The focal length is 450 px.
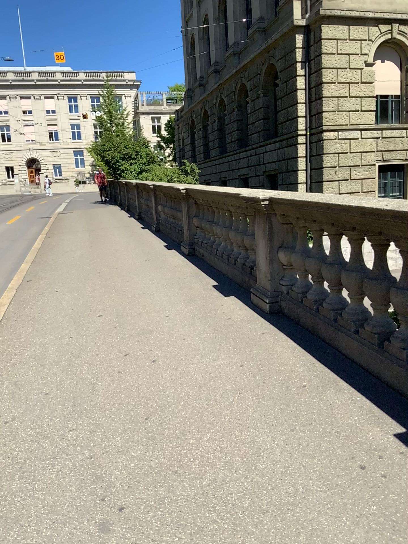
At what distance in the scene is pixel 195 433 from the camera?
2375 mm

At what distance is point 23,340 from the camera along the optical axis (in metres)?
4.00

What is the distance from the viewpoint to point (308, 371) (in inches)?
115

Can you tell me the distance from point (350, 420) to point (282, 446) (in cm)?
42

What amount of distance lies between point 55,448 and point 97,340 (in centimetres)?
152

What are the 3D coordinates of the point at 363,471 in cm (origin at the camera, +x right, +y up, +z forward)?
(69, -88, 198)

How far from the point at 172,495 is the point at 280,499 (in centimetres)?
46

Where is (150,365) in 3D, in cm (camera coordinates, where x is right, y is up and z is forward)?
(-39, -68, 325)

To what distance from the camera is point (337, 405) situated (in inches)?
98.7

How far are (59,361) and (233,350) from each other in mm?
1334

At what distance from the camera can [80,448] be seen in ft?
7.64

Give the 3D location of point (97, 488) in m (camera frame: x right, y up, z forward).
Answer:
(-0.48, -0.97, 2.02)

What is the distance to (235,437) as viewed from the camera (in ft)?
7.58

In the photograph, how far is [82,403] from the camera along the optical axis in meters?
2.78

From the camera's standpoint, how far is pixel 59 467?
7.19ft

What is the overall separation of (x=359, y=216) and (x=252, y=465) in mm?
1496

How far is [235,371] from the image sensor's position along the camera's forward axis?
3041 mm
